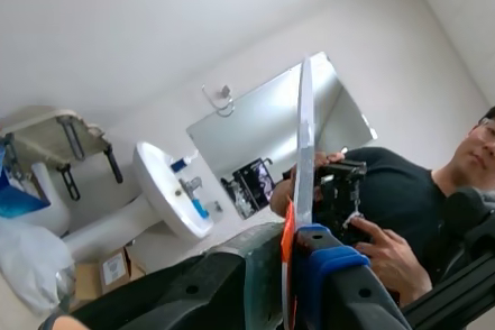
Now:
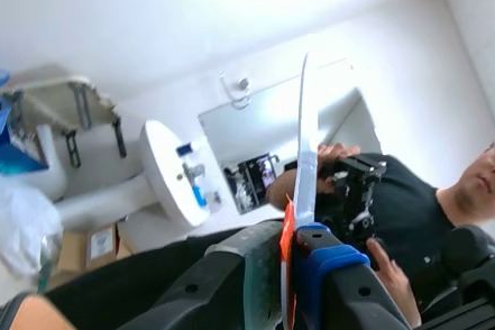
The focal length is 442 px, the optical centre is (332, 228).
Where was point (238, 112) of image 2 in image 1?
[225, 120]
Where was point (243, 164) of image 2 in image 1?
[237, 172]
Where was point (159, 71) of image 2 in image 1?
[141, 92]
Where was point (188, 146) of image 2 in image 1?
[181, 161]
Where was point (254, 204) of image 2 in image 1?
[254, 210]
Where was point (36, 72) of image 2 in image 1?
[22, 112]
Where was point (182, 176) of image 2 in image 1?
[180, 192]
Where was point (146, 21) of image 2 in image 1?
[121, 45]
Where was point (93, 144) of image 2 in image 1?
[89, 174]
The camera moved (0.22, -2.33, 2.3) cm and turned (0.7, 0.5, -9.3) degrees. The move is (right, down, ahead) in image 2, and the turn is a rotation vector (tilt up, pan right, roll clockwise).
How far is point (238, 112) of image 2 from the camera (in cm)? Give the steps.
Same point in image 1: (225, 120)
Lens distortion: small
With the camera's turn undone = (225, 120) rotated by (-0.7, -0.5, 9.3) degrees = (240, 109)
Shift in y = 109 - 112 = -3 px, too small to triangulate
Depth ≈ 249.3 cm
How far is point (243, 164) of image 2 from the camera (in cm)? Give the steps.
Same point in image 1: (237, 172)
Lens distortion: small
With the camera's turn undone = (237, 172) rotated by (-0.7, -0.5, 9.3) degrees = (243, 162)
Shift in y = 162 - 164 = -2 px, too small to triangulate
Depth ≈ 263.9 cm
